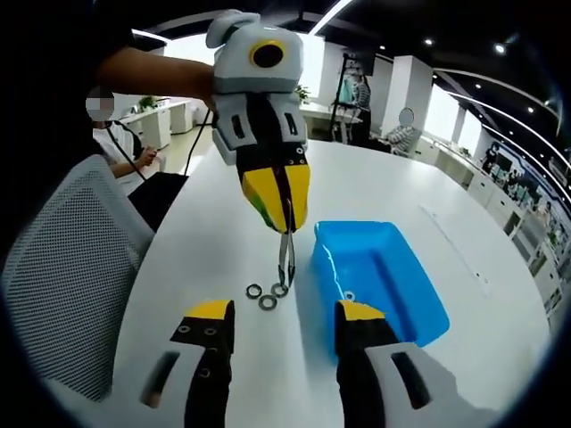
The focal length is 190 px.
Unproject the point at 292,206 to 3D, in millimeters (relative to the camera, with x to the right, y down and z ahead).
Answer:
(4, -8, 134)

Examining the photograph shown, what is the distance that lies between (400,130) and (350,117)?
25.22 inches

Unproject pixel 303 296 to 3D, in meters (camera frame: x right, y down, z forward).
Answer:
(0.019, 0.088, 0.199)

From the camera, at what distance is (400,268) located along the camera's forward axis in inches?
8.20

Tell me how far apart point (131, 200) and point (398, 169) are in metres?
1.061

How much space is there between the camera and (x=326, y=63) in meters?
2.974

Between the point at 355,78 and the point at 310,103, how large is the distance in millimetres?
1630

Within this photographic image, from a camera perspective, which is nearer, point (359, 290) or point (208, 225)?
point (359, 290)

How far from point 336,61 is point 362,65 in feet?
8.485

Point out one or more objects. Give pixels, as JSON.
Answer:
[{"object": "tweezers", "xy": [285, 254]}]

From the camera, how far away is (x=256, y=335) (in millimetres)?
156

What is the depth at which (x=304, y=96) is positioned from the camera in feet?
8.623

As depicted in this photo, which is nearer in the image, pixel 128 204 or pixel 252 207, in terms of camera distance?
pixel 128 204

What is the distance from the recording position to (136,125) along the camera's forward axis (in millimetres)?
2147

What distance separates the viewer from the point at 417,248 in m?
0.278

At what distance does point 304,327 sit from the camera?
16.9 cm

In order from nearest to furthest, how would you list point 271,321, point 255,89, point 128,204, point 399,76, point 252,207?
point 255,89 < point 271,321 < point 128,204 < point 252,207 < point 399,76

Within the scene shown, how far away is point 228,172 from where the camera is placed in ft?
1.359
